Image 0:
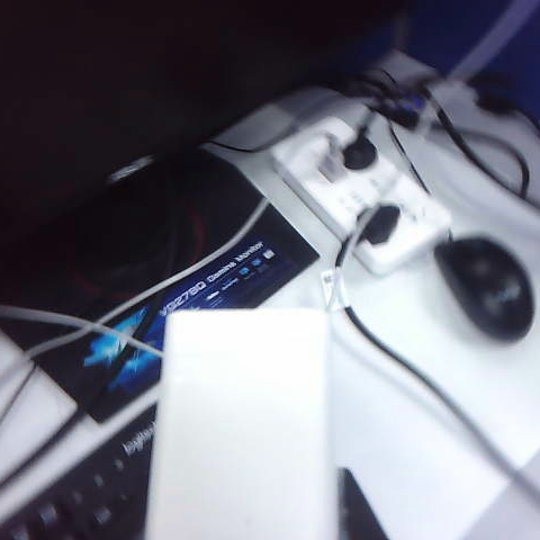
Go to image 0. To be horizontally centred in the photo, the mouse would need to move left.
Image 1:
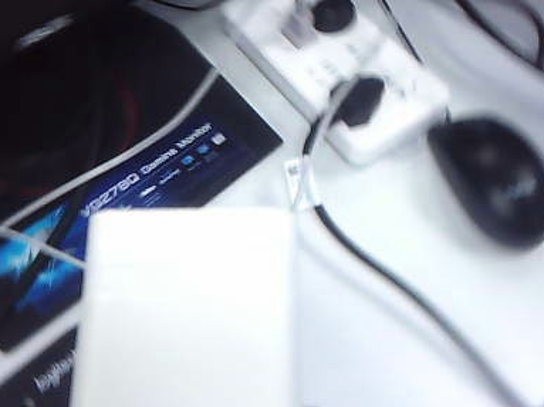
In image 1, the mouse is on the right.
